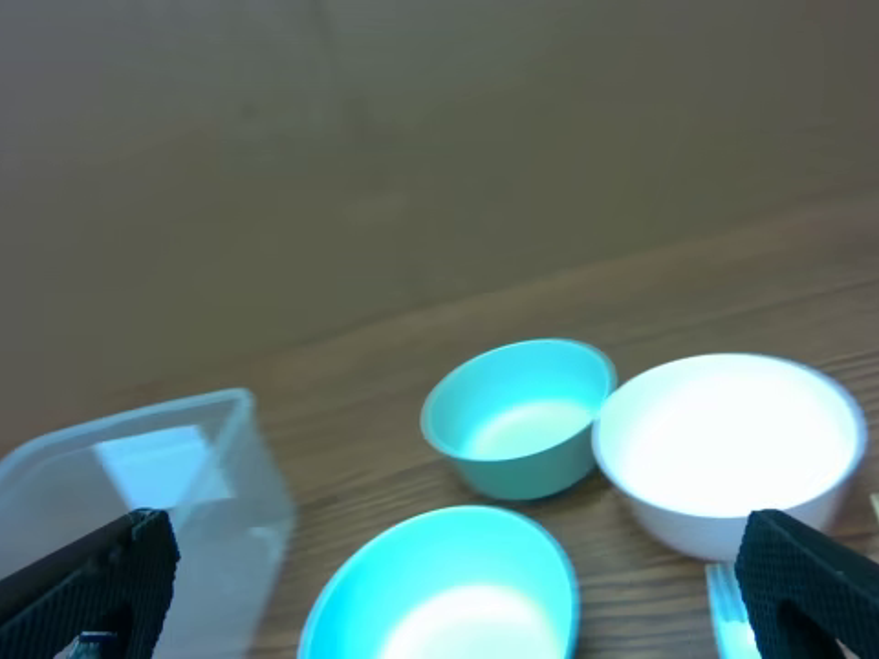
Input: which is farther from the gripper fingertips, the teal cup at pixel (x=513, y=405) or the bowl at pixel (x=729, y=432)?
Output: The teal cup
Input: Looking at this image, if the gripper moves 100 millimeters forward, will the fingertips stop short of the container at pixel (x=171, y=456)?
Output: Yes
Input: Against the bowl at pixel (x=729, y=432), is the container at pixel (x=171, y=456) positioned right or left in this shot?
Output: Left
